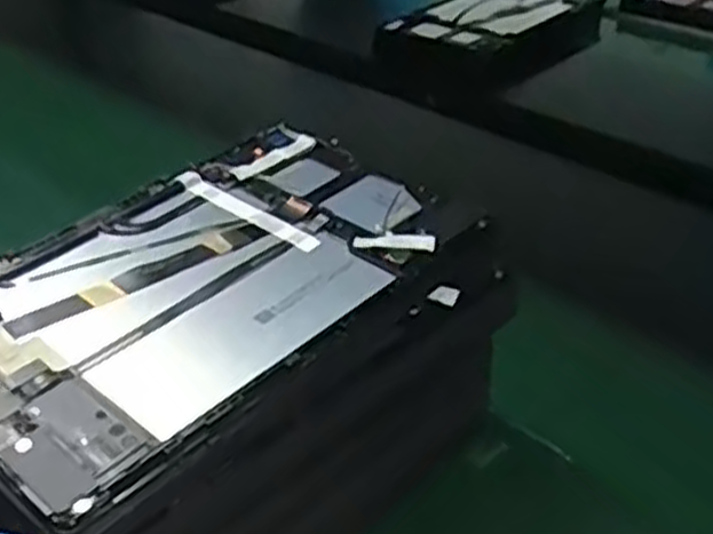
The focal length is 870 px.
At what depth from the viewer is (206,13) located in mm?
1260

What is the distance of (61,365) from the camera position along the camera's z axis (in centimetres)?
32.8

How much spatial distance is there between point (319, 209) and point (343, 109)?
1.291 m

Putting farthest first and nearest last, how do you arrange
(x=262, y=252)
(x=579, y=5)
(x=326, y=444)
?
(x=579, y=5)
(x=262, y=252)
(x=326, y=444)

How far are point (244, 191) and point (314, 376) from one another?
135 millimetres

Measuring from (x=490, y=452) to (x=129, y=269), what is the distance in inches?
8.20

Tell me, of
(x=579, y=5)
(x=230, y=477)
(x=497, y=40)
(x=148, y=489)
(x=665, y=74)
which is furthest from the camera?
(x=665, y=74)

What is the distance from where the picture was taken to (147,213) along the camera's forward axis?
0.425 metres

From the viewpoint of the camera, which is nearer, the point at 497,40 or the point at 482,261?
the point at 482,261

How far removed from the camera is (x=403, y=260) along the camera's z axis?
0.384 meters

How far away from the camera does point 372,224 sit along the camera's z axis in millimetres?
408

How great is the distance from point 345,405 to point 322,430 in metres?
0.014

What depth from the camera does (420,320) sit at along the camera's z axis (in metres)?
0.380

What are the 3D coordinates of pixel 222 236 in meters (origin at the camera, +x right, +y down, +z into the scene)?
(-0.062, -0.014, 0.402)

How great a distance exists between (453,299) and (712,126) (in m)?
1.241

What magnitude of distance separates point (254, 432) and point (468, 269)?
0.133 metres

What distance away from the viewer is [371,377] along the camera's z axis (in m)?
0.359

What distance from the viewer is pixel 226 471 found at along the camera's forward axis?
313 millimetres

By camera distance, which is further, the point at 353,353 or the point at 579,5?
the point at 579,5

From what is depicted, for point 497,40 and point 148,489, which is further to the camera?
point 497,40

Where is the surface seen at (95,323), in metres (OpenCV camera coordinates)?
(-0.106, 0.023, 0.348)

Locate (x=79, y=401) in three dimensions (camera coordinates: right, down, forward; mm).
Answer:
(-99, 49, 308)

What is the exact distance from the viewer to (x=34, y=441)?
294 mm
